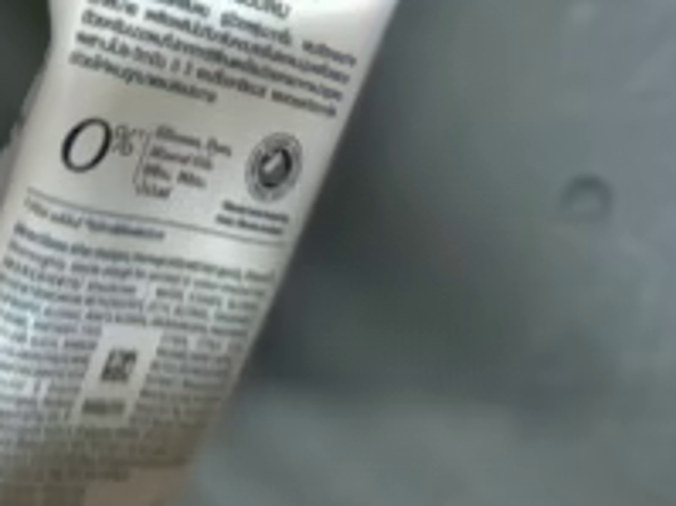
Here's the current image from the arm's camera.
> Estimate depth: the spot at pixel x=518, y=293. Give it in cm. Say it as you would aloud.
Eighteen centimetres.
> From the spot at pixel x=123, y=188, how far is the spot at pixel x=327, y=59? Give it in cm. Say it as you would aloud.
Three centimetres.
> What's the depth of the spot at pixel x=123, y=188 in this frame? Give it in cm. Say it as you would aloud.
Twelve centimetres.
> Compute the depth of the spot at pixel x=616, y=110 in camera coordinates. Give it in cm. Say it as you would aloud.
Seventeen centimetres.
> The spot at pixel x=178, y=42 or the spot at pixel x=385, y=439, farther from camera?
The spot at pixel x=385, y=439.
